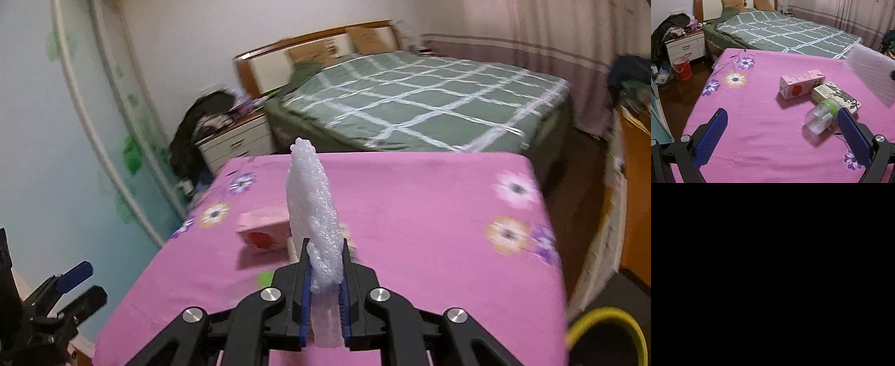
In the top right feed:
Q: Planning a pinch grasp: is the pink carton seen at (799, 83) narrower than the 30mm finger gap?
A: no
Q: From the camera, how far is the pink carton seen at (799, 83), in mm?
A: 315mm
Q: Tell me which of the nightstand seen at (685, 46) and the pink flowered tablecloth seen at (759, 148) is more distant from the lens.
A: the nightstand
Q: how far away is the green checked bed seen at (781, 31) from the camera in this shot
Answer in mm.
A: 1549mm
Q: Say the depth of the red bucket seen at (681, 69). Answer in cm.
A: 130.7cm
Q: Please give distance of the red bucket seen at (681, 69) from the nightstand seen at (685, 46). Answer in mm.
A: 317mm
